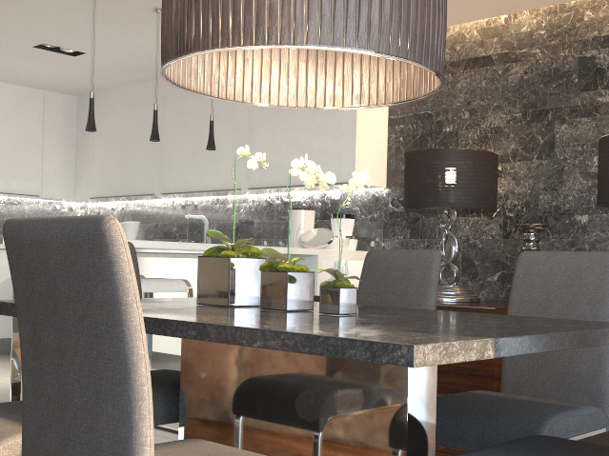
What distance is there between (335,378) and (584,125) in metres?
3.47

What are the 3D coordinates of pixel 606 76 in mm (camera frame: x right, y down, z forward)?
(1807, -904, 4990)

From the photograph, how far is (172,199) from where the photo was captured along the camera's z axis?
785 centimetres

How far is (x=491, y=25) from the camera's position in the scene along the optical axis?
557 centimetres

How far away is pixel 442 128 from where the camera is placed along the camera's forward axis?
5800mm

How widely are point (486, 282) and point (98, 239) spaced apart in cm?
442

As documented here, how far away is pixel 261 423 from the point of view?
2.36 meters

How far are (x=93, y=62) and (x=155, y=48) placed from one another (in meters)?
0.80

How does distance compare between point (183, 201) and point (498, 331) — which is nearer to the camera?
point (498, 331)

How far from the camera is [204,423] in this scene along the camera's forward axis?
253cm

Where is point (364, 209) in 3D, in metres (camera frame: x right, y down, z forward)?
(0.45, -0.13, 6.22)

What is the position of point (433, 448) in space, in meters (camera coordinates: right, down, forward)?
(0.32, 0.56, 2.08)

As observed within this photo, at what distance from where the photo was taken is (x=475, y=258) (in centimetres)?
556

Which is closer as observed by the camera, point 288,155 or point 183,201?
point 288,155

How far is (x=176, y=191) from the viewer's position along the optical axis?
23.9 ft

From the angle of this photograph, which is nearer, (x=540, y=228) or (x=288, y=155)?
(x=540, y=228)

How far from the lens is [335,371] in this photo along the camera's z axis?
85.6 inches

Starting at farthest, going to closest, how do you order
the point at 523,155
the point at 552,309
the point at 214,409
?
the point at 523,155 → the point at 552,309 → the point at 214,409

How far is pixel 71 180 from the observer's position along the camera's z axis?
27.5ft

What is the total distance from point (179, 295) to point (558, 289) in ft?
14.0

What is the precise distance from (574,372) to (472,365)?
2.05m

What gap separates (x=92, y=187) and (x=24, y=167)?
65cm

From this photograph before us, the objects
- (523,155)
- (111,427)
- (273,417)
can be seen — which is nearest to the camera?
(111,427)
